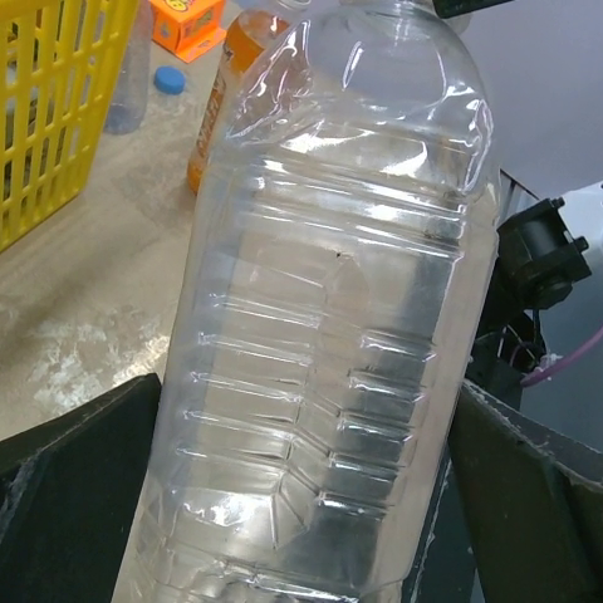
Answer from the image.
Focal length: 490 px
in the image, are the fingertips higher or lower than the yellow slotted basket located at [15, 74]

lower

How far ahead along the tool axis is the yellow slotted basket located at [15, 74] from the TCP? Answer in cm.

17.6 centimeters

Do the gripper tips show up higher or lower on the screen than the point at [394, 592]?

higher

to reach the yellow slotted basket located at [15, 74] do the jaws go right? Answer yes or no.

no

